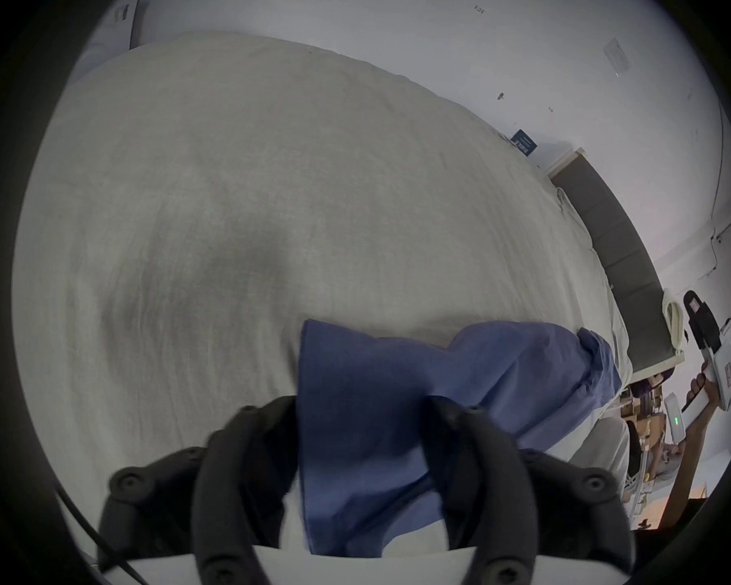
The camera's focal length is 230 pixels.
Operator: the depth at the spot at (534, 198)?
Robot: ~50.7 cm
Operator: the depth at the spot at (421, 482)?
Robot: ~11.3 cm
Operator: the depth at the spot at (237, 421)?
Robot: ~7.0 cm
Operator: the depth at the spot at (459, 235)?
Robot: ~22.8 cm
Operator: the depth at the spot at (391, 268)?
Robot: ~16.8 cm
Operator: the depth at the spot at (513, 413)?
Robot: ~17.7 cm
